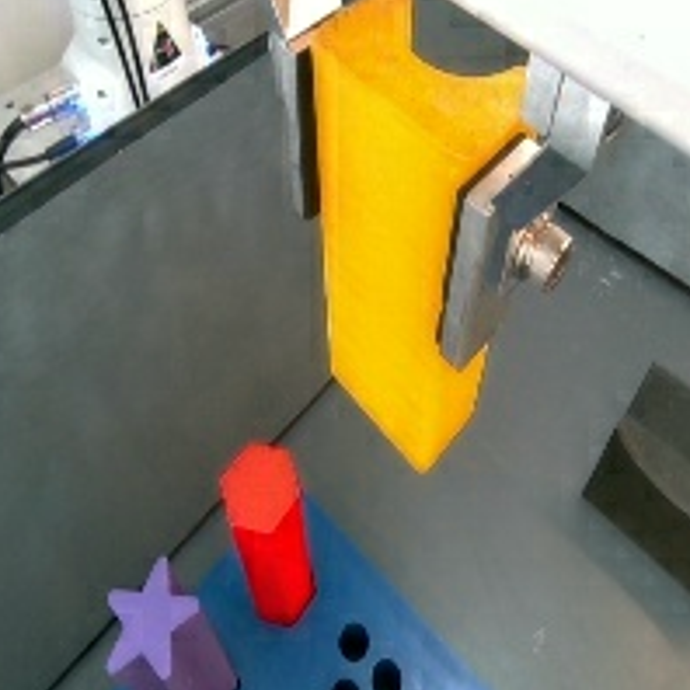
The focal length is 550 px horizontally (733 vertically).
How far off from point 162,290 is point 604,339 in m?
0.401

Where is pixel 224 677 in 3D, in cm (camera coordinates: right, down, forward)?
(-6.8, 14.2, 30.6)

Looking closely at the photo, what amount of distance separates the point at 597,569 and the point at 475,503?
98mm

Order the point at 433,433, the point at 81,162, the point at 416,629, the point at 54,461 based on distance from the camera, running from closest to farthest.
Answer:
the point at 433,433 < the point at 416,629 < the point at 54,461 < the point at 81,162

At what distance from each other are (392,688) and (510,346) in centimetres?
26.6

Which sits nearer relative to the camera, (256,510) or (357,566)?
(256,510)

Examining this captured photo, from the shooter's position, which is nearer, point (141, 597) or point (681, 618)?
point (141, 597)

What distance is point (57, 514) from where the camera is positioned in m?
0.372

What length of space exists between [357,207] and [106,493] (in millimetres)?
318

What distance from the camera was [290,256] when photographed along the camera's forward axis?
47.0 cm

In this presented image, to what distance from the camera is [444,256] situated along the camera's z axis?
0.126m

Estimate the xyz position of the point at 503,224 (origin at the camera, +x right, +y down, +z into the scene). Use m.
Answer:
(0.031, -0.018, 0.106)

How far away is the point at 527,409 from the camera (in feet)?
1.574

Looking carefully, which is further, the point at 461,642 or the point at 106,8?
the point at 106,8

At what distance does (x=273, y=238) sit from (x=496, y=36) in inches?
12.98

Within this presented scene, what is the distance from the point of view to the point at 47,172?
392mm

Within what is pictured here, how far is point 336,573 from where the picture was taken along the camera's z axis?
1.179ft

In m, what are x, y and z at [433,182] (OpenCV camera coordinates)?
(0.019, -0.026, 0.118)

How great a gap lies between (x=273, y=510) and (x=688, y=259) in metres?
0.478

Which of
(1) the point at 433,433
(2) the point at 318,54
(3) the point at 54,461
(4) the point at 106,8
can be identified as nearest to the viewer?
(2) the point at 318,54

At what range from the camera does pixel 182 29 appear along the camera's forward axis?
22.44 inches

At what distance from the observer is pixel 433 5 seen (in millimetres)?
558

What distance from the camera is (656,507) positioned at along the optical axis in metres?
0.383
